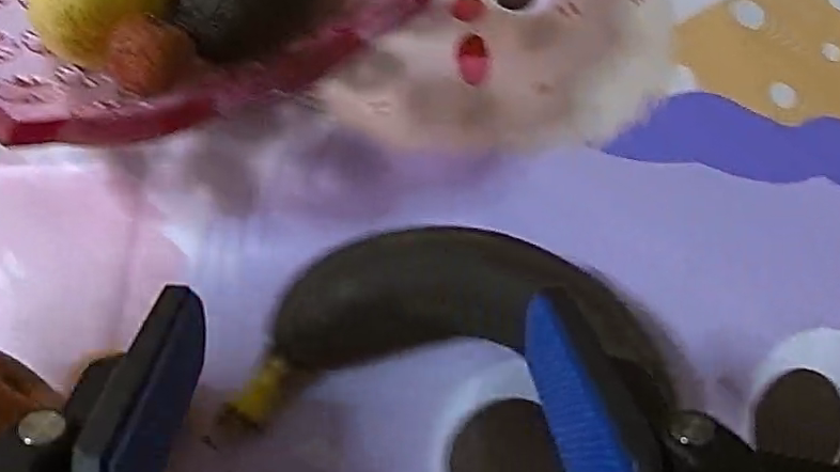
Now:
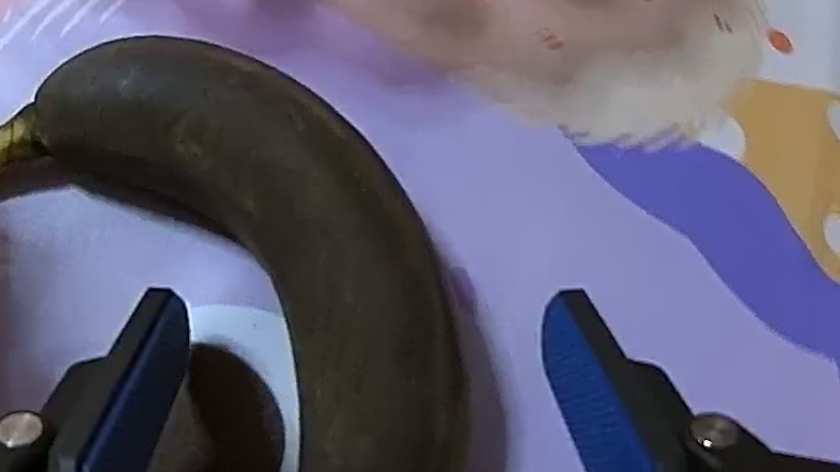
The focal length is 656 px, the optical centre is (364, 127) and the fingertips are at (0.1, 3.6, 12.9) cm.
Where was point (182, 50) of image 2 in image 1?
[365, 250]
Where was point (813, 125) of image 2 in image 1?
[729, 29]
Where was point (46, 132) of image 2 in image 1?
[300, 353]
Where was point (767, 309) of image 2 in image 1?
[767, 173]
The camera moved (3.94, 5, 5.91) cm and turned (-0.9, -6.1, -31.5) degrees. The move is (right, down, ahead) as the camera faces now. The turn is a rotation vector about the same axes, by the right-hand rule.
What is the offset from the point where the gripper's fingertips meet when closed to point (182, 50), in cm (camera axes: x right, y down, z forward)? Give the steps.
Match in image 1: (365, 250)
Lens distortion: small
Corrected for the turn = (365, 250) rotated by (0.9, 6.1, 31.5) degrees = (370, 241)
Shift in y = 241 − 50 = 191 px
Pixels from centre = 241 − 127 = 114 px
Depth = (focal length × move down − pixels from centre × move ahead) ÷ shift = (656 × 5 − 114 × 5.91) ÷ 191 = (3280 − 673.74) ÷ 191 = 2606.26 ÷ 191 = 13.6 cm
Right of the camera = (x − centre x) × depth ÷ focal length = (182 − 364) × 13.6 ÷ 656 = -3.8 cm
Down from the camera = (y − centre y) × depth ÷ focal length = (50 − 127) × 13.6 ÷ 656 = -1.6 cm
Offset = (right, down, depth) − fingertips = (-3.8, -1.6, 13.6) − (0.1, 3.6, 12.9) = (-3.9, -5.2, 0.7) cm
Is that point where the fingertips would close? no
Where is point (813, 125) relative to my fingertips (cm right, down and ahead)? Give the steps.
Match in image 1: (729, 29)
Lens distortion: too large to triangulate
Depth by eye ≈ 16.9 cm
Right of the camera ≈ 14.0 cm
Down from the camera ≈ -0.1 cm
Offset = (right, down, depth) − fingertips = (14.0, -0.1, 16.9) − (0.1, 3.6, 12.9) = (13.9, -3.7, 4.0) cm
Is that point where the fingertips would close? no
